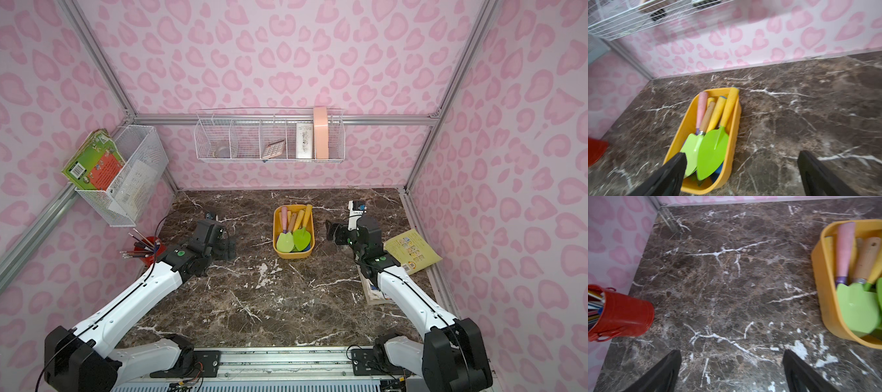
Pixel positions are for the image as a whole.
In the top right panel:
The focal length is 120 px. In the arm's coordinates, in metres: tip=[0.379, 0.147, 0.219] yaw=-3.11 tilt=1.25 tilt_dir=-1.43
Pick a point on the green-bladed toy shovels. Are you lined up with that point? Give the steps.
Green-bladed toy shovels: pixel (692, 146)
Where the gripper would land, going straight down: (772, 191)
Gap right in the picture ≈ -0.187 m
Gap up in the picture ≈ 0.087 m
Picture right, in the arm's axes = (cos(yaw), sin(yaw)) = (cos(-3.11), sin(-3.11)) = (-1.000, -0.032)
Picture up, in the arm's axes = (-sin(yaw), cos(yaw)) = (0.032, -1.000)
Move = gap right × picture right + gap up × picture up = -0.187 × (-1.000, -0.032) + 0.087 × (0.032, -1.000) = (0.190, -0.081) m
Goal = tip + move = (0.379, 0.147) + (0.190, -0.081) = (0.569, 0.066) m
Length of the move = √(0.190² + (-0.081)²) = 0.207 m
Lined up (within 0.02 m)? 0.207 ≥ 0.02, so no
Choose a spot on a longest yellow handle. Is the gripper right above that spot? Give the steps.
Longest yellow handle: pixel (730, 103)
Where the gripper would land, going straight down: (772, 191)
Gap right in the picture ≈ -0.071 m
Gap up in the picture ≈ 0.167 m
Picture right, in the arm's axes = (cos(yaw), sin(yaw)) = (cos(-3.11), sin(-3.11)) = (-1.000, -0.032)
Picture up, in the arm's axes = (-sin(yaw), cos(yaw)) = (0.032, -1.000)
Move = gap right × picture right + gap up × picture up = -0.071 × (-1.000, -0.032) + 0.167 × (0.032, -1.000) = (0.076, -0.165) m
Goal = tip + move = (0.379, 0.147) + (0.076, -0.165) = (0.455, -0.018) m
Length of the move = √(0.076² + (-0.165)²) = 0.182 m
Lined up (within 0.02 m)? 0.182 ≥ 0.02, so no
